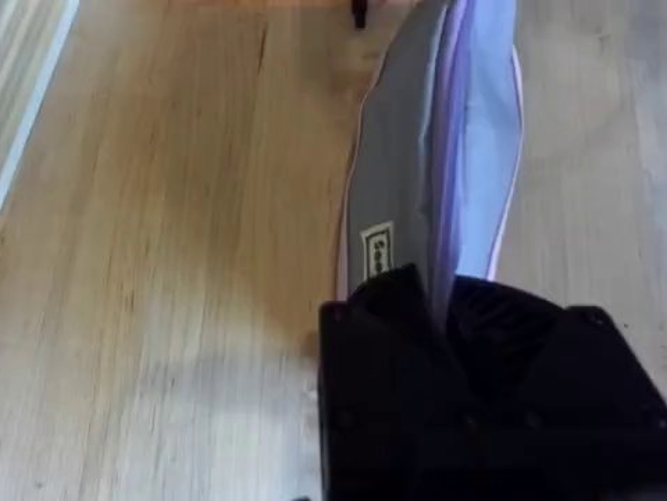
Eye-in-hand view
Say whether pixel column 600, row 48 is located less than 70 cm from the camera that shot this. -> Yes.
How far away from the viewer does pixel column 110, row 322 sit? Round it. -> 28 cm.
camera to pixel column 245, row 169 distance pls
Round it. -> 30 cm.
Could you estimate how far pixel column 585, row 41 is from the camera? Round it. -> 33 cm.
